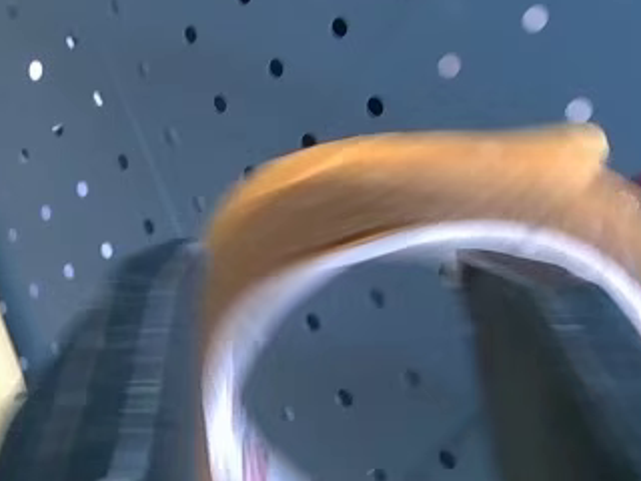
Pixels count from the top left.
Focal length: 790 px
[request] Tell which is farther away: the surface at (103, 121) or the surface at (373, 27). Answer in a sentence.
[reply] Looking at the surface at (103, 121) and the surface at (373, 27), the one further back is the surface at (103, 121).
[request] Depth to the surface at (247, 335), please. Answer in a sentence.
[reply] Along the camera's viewing axis, the surface at (247, 335) is 0.124 meters out.
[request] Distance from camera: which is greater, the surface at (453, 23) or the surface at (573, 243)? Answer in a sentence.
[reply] When the surface at (453, 23) and the surface at (573, 243) are compared by camera distance, the farther is the surface at (453, 23).
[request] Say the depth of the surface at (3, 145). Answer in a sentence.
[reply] The surface at (3, 145) sits 0.313 meters from the camera.
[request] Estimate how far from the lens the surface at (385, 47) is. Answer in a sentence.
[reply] Relative to the camera, the surface at (385, 47) sits at a depth of 0.206 meters.
